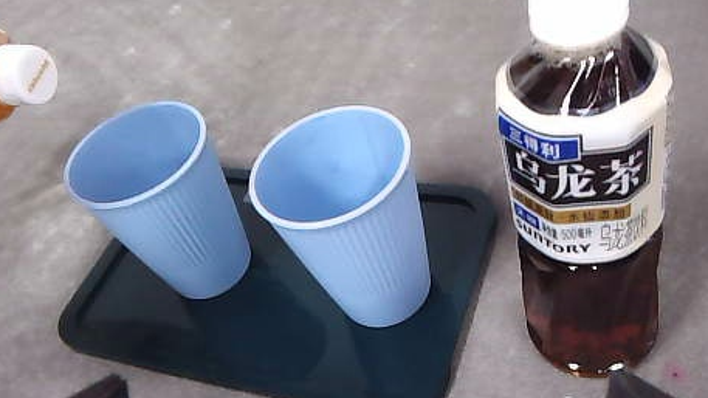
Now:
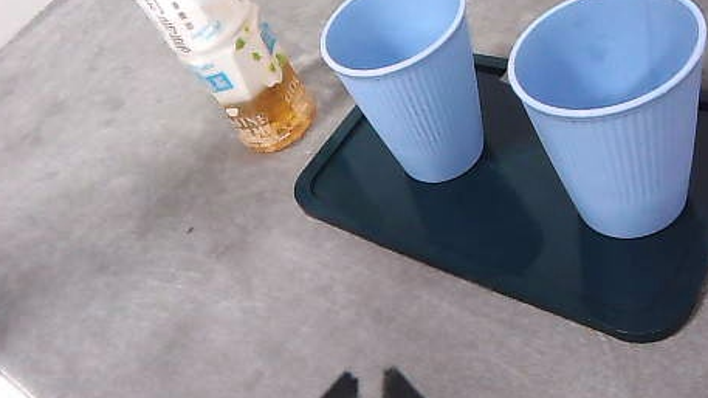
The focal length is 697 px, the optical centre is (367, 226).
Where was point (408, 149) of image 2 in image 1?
[173, 270]
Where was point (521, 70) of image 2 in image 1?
[262, 189]
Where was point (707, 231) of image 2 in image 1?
[450, 310]
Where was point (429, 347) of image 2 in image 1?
out of view
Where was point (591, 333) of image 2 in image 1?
out of view
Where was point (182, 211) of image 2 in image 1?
out of view
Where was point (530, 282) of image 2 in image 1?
[306, 384]
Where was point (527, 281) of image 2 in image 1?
[303, 383]
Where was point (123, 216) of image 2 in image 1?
out of view
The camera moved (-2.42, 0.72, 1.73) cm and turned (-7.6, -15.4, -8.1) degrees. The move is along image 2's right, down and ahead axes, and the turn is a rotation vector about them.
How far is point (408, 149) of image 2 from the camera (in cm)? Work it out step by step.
Match in image 1: (173, 270)
Lens distortion: small
Without the rotation = (173, 270) rotated by (7.6, 15.4, 8.1) degrees = (367, 163)
Disparity in x = 367 - 408 = -41 px
Pixels from centre = 367 - 367 = 0 px
Depth = (focal length × move right - pixels from centre × move ahead) / disparity = (697 × (-2.42) - 0 × 1.73) / (-41) = (-1686.74 - 0) / (-41) = -1686.74 / (-41) = 41.1 cm
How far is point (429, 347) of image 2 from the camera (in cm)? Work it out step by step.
Match in image 1: out of view, so can't triangulate
Depth ≈ 38.1 cm
